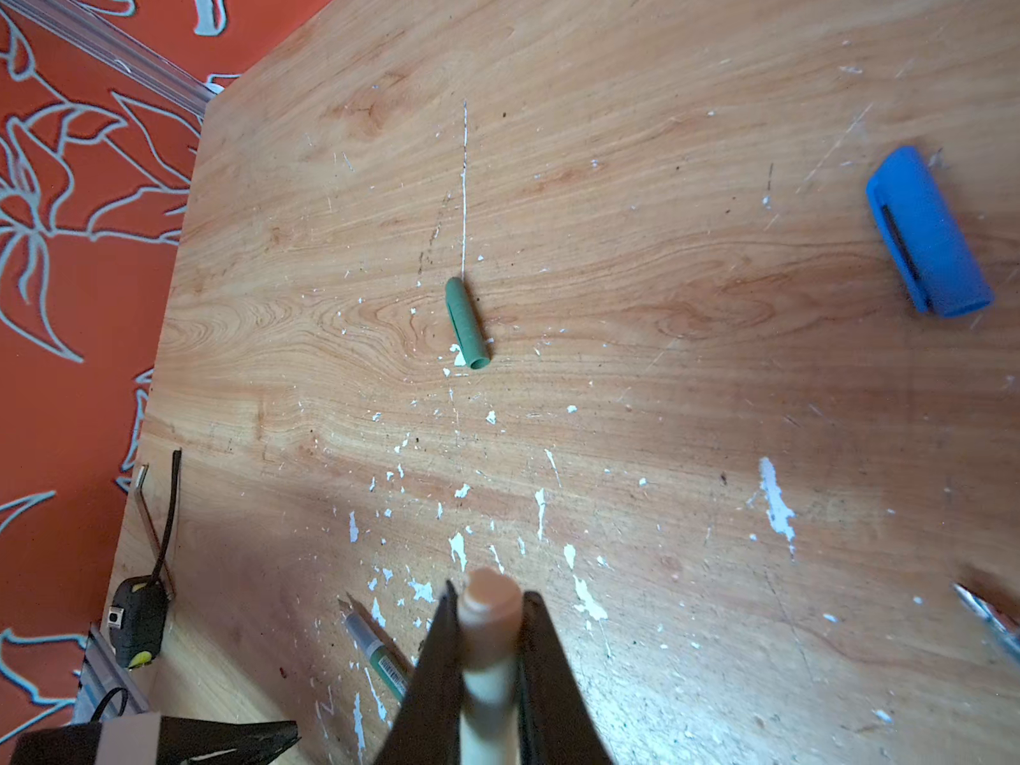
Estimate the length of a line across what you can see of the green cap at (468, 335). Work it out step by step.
Actual span ≈ 5.8 cm
Edge pixels: (450, 279), (479, 368)
Span in pixels = √((479 - 450)² + (368 - 279)²) = 94 px
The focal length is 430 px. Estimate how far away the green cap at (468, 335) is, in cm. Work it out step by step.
Distance from the camera = focal length · actual span / span in pixels = 430 · 5.8 / 94 = 26.5 cm
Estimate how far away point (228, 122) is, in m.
0.586
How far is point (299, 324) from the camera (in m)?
0.392
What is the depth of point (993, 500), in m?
0.132
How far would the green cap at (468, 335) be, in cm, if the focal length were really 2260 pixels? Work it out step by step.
Distance from the camera = focal length · actual span / span in pixels = 2260 · 5.8 / 94 = 139.4 cm
